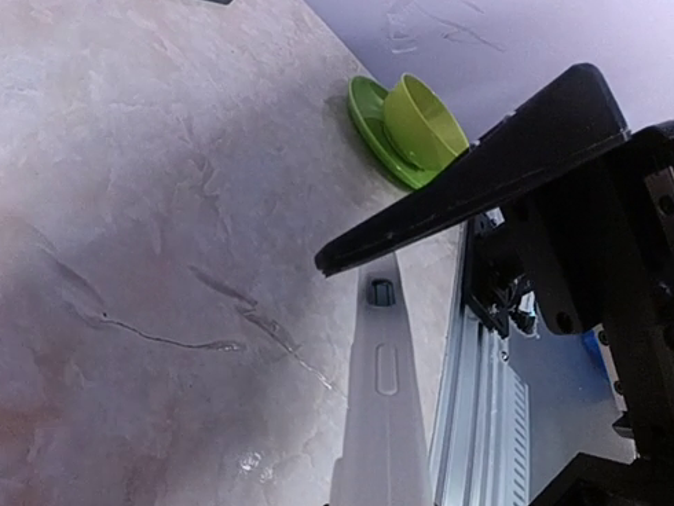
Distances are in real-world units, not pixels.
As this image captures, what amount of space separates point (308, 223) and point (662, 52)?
562mm

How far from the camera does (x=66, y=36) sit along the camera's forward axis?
233mm

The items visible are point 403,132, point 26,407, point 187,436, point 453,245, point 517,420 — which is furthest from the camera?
point 453,245

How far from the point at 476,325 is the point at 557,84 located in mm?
352

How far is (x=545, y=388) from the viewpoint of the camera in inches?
19.12

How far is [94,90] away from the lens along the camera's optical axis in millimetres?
233

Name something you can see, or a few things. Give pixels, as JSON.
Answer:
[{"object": "pale phone case", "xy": [384, 459]}]

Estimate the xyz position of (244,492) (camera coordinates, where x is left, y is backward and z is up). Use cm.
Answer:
(4.0, -18.4, -9.9)

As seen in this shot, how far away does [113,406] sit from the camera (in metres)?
0.164

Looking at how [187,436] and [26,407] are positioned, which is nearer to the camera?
[26,407]

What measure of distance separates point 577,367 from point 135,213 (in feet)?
2.022

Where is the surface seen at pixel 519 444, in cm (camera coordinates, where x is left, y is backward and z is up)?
(-15.6, -37.5, -16.4)

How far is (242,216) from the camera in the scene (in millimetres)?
276

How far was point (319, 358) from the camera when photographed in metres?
0.262

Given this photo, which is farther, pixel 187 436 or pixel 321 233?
pixel 321 233

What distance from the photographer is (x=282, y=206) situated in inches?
12.11

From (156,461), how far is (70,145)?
0.149 m

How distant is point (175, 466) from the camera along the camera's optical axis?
16.9cm
